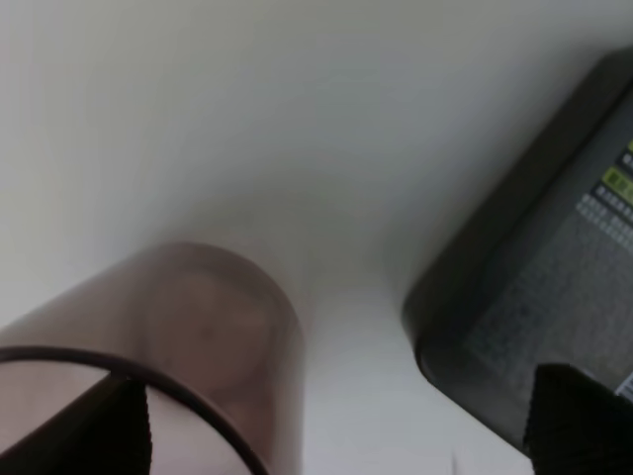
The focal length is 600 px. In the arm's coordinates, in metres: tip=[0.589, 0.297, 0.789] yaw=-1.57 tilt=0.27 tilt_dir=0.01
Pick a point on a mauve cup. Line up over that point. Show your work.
Mauve cup: pixel (188, 321)
Going straight down, the gripper lands at: (332, 316)
Error right in the picture ≈ -0.043 m
Error up in the picture ≈ -0.002 m
Picture right, in the arm's axes = (cos(yaw), sin(yaw)) = (cos(-1.57), sin(-1.57)) = (0.001, -1.000)
Picture up, in the arm's axes = (-sin(yaw), cos(yaw)) = (1.000, 0.001)
Move = error right · picture right + error up · picture up = -0.043 · (0.001, -1.000) + (-0.002) · (1.000, 0.001) = (-0.002, 0.043) m
Goal = tip + move = (0.589, 0.297) + (-0.002, 0.043) = (0.587, 0.340) m
Distance to move = √((-0.002)² + 0.043²) = 0.043 m
Already lined up (within 0.02 m)? 0.043 ≥ 0.02, so no
